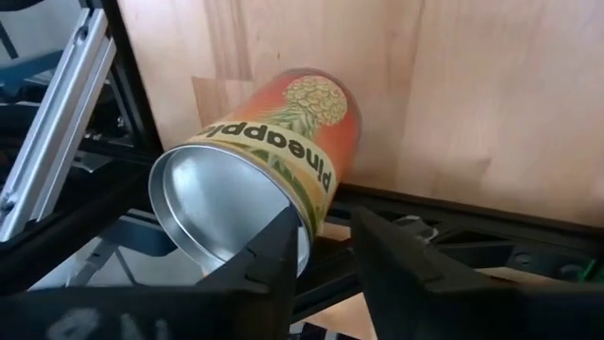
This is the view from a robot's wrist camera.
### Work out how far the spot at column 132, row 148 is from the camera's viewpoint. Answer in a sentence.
That's 22.1 cm.

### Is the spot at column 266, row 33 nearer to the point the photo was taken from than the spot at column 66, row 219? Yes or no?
yes

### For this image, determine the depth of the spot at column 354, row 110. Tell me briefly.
Roughly 14.2 cm from the viewpoint.

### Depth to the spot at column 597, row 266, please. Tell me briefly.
13.1 cm from the camera.

